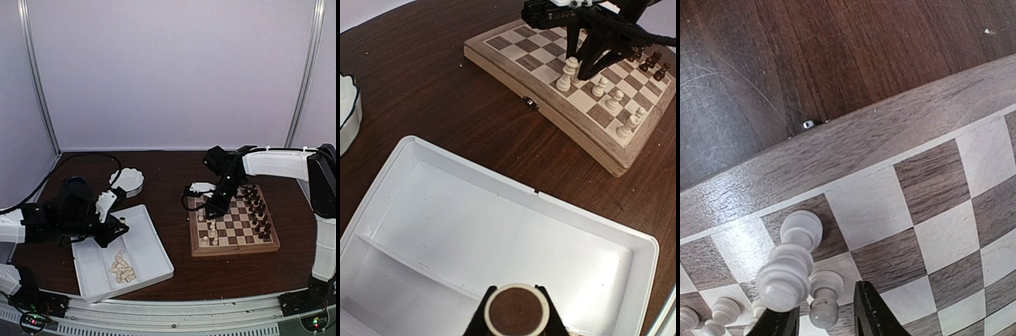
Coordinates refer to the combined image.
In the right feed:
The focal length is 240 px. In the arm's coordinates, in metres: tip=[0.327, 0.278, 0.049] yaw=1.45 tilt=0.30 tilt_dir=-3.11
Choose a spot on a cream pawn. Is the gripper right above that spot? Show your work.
Cream pawn: pixel (825, 292)
Going straight down, the gripper lands at: (826, 293)
Error right in the image: about -0.001 m
Error up in the image: about -0.002 m
Image right, in the arm's axes = (cos(yaw), sin(yaw)) = (cos(1.45), sin(1.45)) = (0.121, 0.993)
Image up, in the arm's axes = (-sin(yaw), cos(yaw)) = (-0.993, 0.121)
Move = error right * image right + error up * image up = -0.001 * (0.121, 0.993) + (-0.002) * (-0.993, 0.121) = (0.002, -0.001) m
New position = tip + move = (0.327, 0.278) + (0.002, -0.001) = (0.329, 0.277) m
Length of the move = sqrt(0.002^2 + (-0.001)^2) = 0.002 m
Lined up (within 0.02 m)? 0.002 < 0.02, so yes
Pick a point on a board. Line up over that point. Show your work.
Board: pixel (875, 133)
Going straight down, the gripper lands at: (826, 293)
Error right in the image: about 0.020 m
Error up in the image: about 0.067 m
Image right, in the arm's axes = (cos(yaw), sin(yaw)) = (cos(1.45), sin(1.45)) = (0.121, 0.993)
Image up, in the arm's axes = (-sin(yaw), cos(yaw)) = (-0.993, 0.121)
Move = error right * image right + error up * image up = 0.020 * (0.121, 0.993) + 0.067 * (-0.993, 0.121) = (-0.064, 0.028) m
New position = tip + move = (0.327, 0.278) + (-0.064, 0.028) = (0.263, 0.306) m
Length of the move = sqrt((-0.064)^2 + 0.028^2) = 0.070 m
Lined up before the move (within 0.02 m)? 0.070 >= 0.02, so no
